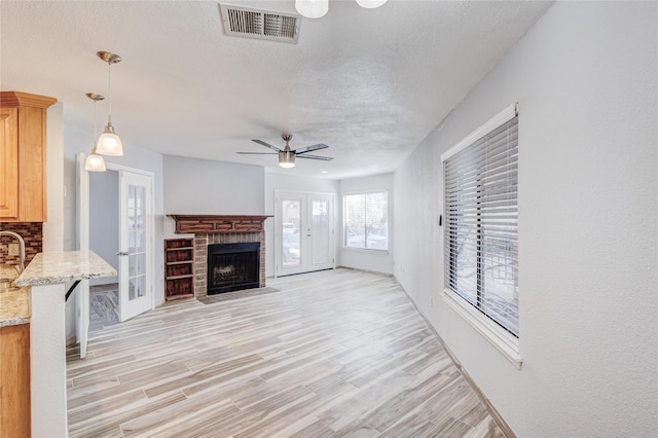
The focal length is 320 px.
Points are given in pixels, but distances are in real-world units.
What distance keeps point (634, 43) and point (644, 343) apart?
1107 millimetres

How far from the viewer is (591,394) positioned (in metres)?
1.38

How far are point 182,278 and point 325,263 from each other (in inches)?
150

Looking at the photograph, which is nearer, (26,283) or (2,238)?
(26,283)

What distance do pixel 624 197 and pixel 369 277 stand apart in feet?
21.3

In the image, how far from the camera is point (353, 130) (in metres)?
3.87

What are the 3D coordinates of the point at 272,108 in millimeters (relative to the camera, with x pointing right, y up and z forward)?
(-549, 1083, 3113)

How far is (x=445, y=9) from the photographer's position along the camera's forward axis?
5.37 ft

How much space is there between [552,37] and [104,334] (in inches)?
201

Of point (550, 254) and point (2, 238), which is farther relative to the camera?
point (2, 238)

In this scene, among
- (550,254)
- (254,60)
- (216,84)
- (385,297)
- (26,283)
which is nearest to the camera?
(26,283)

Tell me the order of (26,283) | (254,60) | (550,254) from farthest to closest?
1. (254,60)
2. (550,254)
3. (26,283)

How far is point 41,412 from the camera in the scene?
1.47 meters

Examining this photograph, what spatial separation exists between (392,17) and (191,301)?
5.22 meters

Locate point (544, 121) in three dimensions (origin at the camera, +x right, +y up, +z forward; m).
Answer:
(1.15, 0.52, 1.70)

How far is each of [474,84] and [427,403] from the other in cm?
254

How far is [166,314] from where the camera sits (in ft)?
15.6

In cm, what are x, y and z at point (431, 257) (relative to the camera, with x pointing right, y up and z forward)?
(131, -49, 406)

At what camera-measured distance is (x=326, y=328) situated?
4105 millimetres

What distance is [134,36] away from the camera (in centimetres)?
187

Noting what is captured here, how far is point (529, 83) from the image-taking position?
1.84 metres

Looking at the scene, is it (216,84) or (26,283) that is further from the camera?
(216,84)

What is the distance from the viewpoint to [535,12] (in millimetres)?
1674
